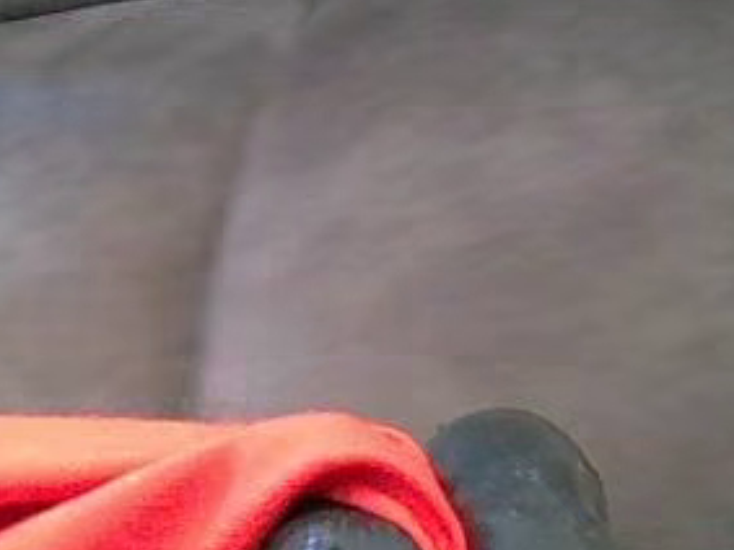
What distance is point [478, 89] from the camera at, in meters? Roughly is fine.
roughly 0.60 meters
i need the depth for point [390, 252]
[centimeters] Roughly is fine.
roughly 52 centimeters
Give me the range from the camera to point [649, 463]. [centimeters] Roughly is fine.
roughly 44 centimeters
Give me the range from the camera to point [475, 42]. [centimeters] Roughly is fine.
roughly 64 centimeters
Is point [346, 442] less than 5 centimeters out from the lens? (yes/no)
no
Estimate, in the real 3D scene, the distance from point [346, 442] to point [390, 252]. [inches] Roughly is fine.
roughly 18 inches
